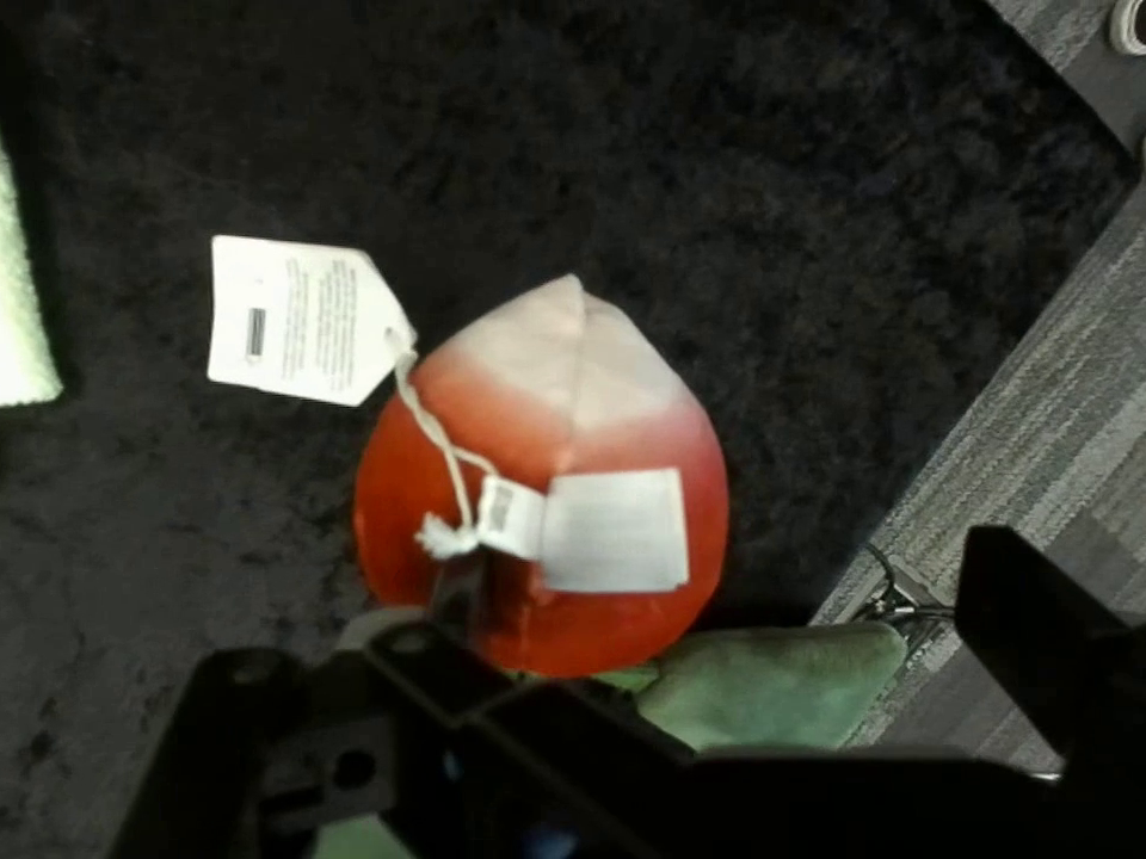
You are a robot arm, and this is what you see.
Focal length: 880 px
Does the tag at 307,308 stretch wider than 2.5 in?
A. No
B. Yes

A

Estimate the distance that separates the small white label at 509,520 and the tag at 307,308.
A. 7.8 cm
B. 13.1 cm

A

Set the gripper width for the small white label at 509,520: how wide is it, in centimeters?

1.1 cm

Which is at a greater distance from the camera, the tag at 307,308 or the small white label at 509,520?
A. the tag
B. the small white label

A

